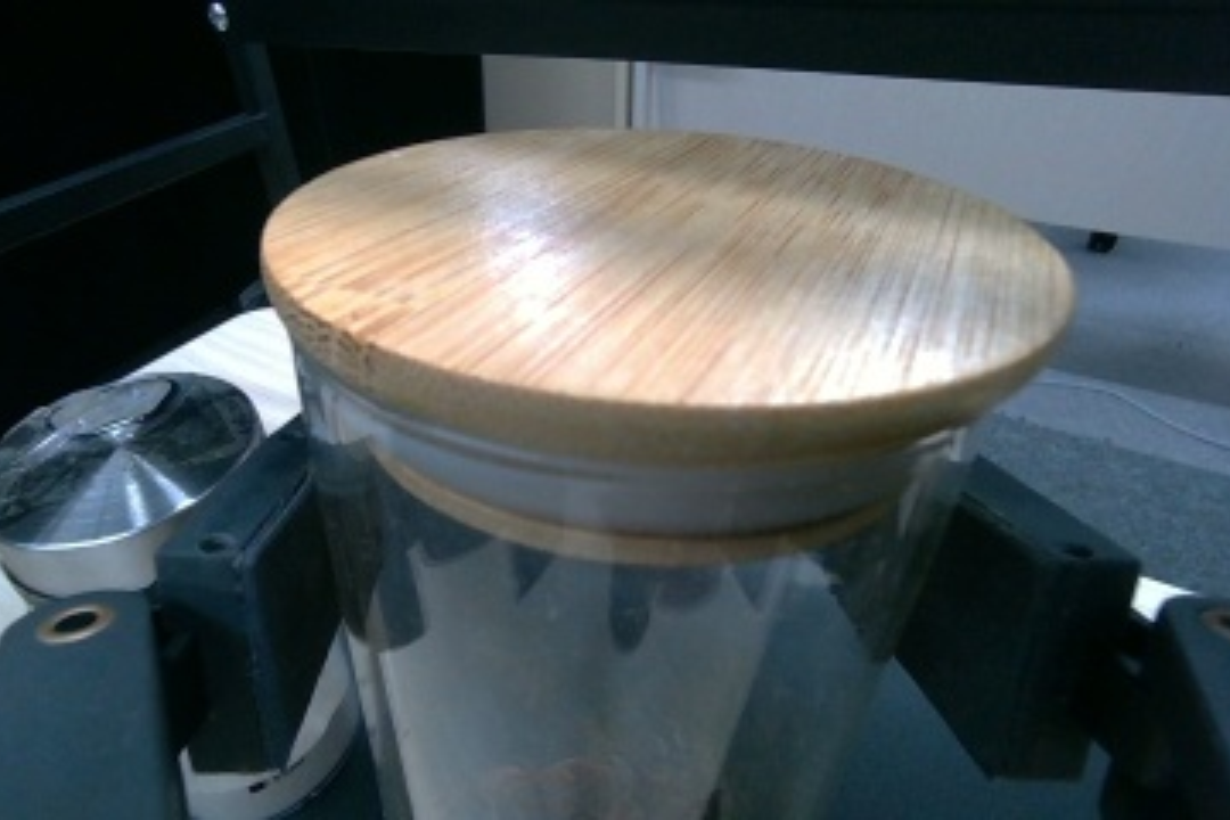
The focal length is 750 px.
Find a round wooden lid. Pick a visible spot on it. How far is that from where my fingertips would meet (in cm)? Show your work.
Where the fingertips would meet: at (590, 453), depth ≈ 11.2 cm
Round wooden lid: at (647, 298), depth ≈ 5.6 cm
Forward = object depth − fingertip depth = 5.6 − 11.2 = -5.6 cm
Right of the fingertips ≈ 0.0 cm
Down from the fingertips ≈ -1.5 cm
Distance = √(forward² + right² + down²) = √((-5.6)² + 0.0² + (-1.5)²) = 5.8 cm
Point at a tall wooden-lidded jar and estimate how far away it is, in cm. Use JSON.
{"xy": [661, 343], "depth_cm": 5.0}
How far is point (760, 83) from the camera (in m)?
1.35
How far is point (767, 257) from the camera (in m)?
0.06
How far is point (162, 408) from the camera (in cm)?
15.8
